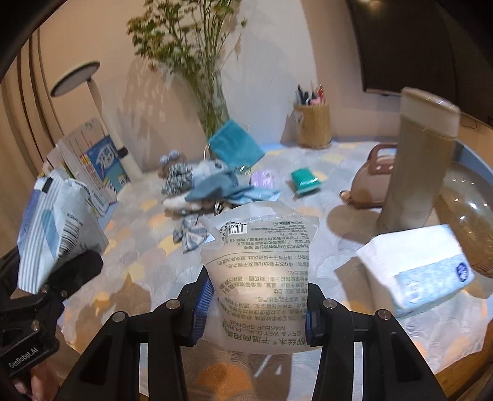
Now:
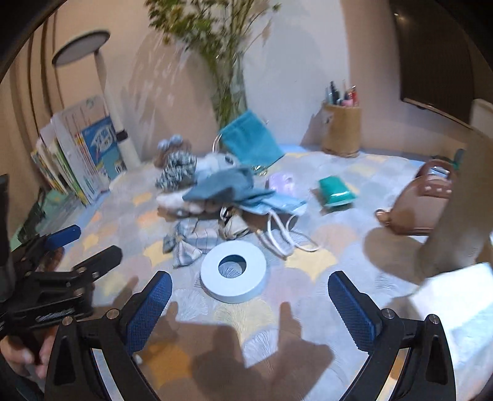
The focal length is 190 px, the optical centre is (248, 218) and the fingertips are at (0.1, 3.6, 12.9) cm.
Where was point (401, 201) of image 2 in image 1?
[356, 182]
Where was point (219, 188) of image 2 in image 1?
[211, 189]
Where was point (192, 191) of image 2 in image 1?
[191, 193]
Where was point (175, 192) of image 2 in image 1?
[178, 196]
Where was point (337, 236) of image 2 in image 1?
[307, 215]
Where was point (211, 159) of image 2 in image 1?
[204, 166]
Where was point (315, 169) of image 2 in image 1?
[291, 163]
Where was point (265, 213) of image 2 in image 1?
[246, 203]
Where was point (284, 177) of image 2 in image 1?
[263, 173]
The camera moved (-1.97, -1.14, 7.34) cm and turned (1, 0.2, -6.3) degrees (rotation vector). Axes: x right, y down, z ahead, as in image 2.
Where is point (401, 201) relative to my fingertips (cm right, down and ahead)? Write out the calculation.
Match in image 1: (356, 182)
Lens distortion: too large to triangulate
Estimated depth: about 17.5 cm
Right of the camera: about 18.5 cm
Down from the camera: about -2.0 cm
Offset = (right, down, depth) - fingertips = (18.5, -2.0, 17.5) - (0.1, 3.6, 12.9) = (18.4, -5.6, 4.6) cm
Would the fingertips close on that exact spot? no
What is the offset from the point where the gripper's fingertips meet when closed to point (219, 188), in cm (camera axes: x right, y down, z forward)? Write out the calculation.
Match in image 1: (211, 189)
Lens distortion: small
Corrected for the turn = (211, 189) rotated by (-1, -0.2, 6.3) degrees = (214, 188)
Shift in x = 214 - 219 = -5 px, too small to triangulate
Estimated depth: about 22.2 cm
Right of the camera = (x - centre x) * depth / focal length = (219 - 248) * 22.2 / 190 = -3.4 cm
Down from the camera = (y - centre y) * depth / focal length = (188 - 218) * 22.2 / 190 = -3.5 cm
Offset = (right, down, depth) - fingertips = (-3.4, -3.5, 22.2) - (0.1, 3.6, 12.9) = (-3.5, -7.1, 9.3) cm
Would the fingertips close on that exact spot? no
